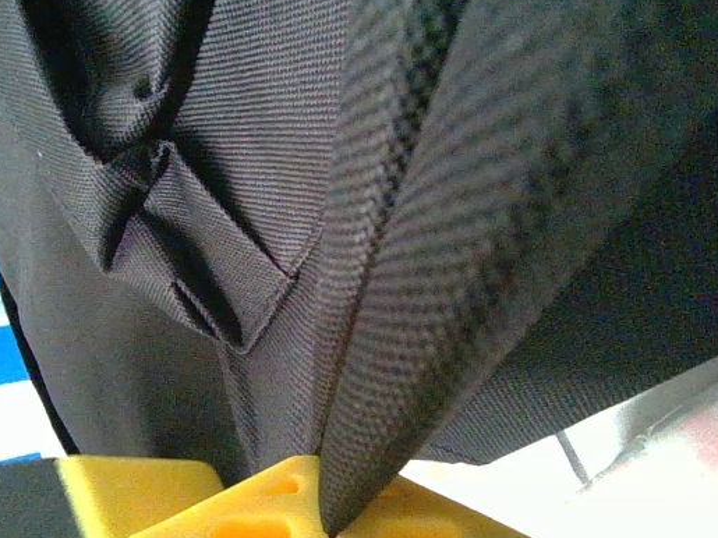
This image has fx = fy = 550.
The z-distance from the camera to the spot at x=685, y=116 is 4cm.
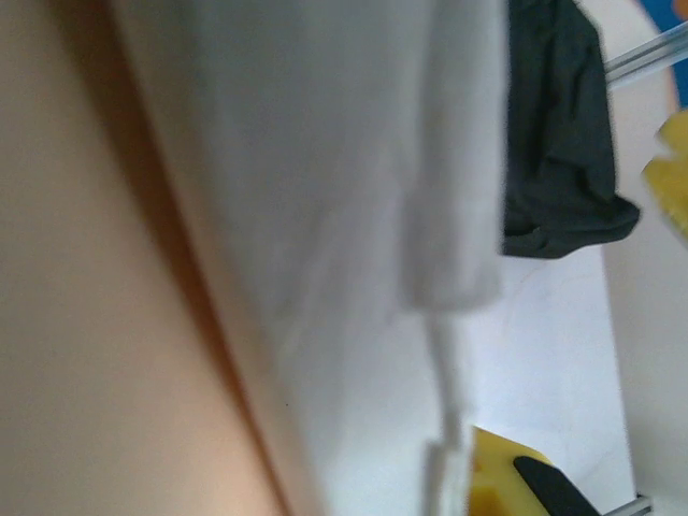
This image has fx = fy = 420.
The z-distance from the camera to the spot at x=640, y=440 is 66cm.
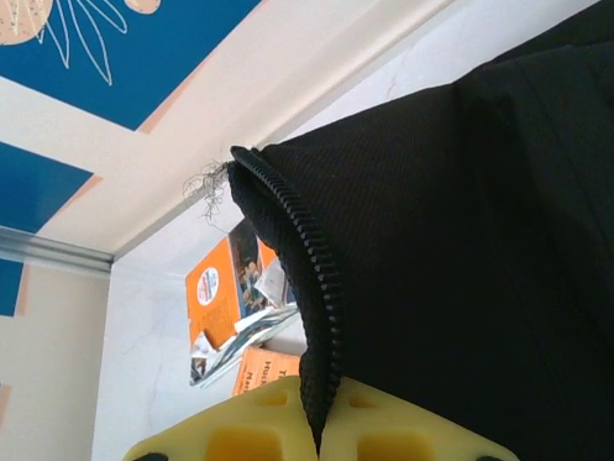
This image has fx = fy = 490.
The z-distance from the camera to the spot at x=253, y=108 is 60cm.
